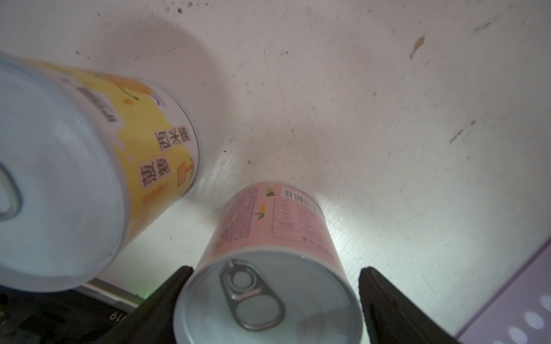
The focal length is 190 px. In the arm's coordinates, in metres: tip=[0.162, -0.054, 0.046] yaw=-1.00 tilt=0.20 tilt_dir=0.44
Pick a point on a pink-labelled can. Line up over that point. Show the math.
Pink-labelled can: pixel (267, 290)
Going straight down, the gripper lands at: (276, 278)
Offset right in the image ≈ -0.004 m
Offset up in the image ≈ 0.014 m (measured in the arm's xy plane; from this camera angle, the point appears below the landing spot)
Image right, in the arm's axes = (cos(yaw), sin(yaw)) = (cos(-1.00), sin(-1.00)) = (0.540, -0.841)
Image up, in the arm's axes = (-sin(yaw), cos(yaw)) = (0.841, 0.540)
Move = offset right × image right + offset up × image up = -0.004 × (0.540, -0.841) + 0.014 × (0.841, 0.540) = (0.010, 0.011) m
Goal = tip + move = (0.162, -0.054) + (0.010, 0.011) = (0.172, -0.043) m
Distance to move = √(0.010² + 0.011²) = 0.015 m
Already lined up (within 0.02 m)? 0.015 < 0.02, so yes
